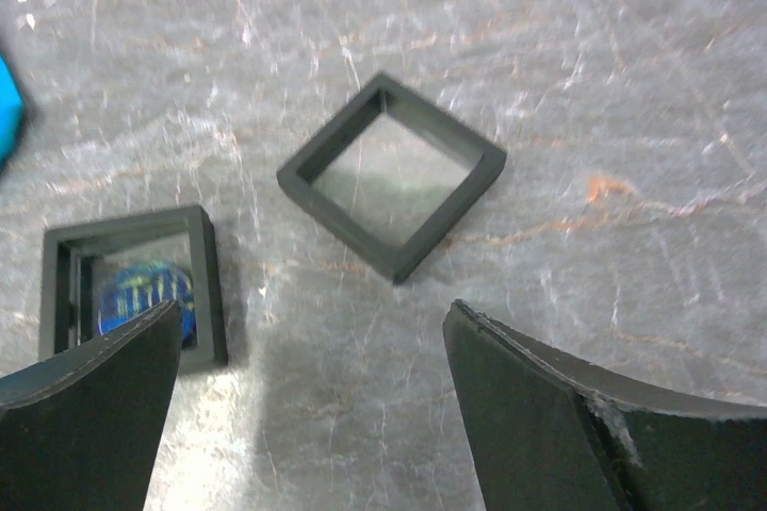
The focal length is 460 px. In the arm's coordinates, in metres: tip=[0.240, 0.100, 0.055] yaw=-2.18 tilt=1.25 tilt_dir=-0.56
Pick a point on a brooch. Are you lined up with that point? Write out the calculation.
Brooch: at (134, 295)
Spot straight below the gripper: (330, 335)
Offset right in the picture ≈ -0.081 m
Offset up in the picture ≈ 0.017 m
Picture right, in the arm's axes = (cos(yaw), sin(yaw)) = (cos(-2.18), sin(-2.18)) = (-0.572, -0.820)
Picture up, in the arm's axes = (-sin(yaw), cos(yaw)) = (0.820, -0.572)
Move = offset right × picture right + offset up × picture up = -0.081 × (-0.572, -0.820) + 0.017 × (0.820, -0.572) = (0.060, 0.057) m
Target = tip + move = (0.240, 0.100) + (0.060, 0.057) = (0.300, 0.157) m
Distance to move = √(0.060² + 0.057²) = 0.083 m
Lined up (within 0.02 m)? 0.083 ≥ 0.02, so no
